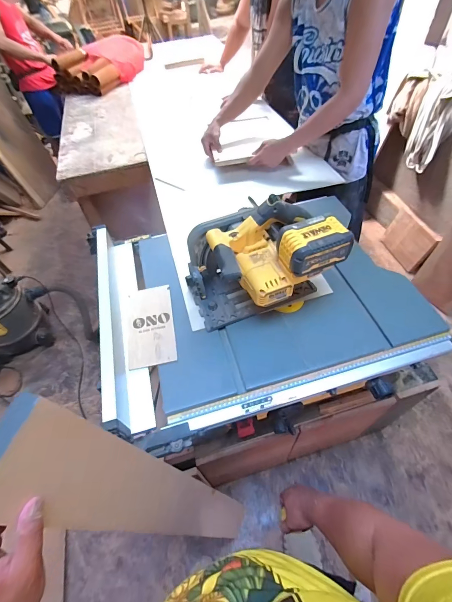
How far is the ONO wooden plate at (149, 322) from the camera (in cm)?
75.4
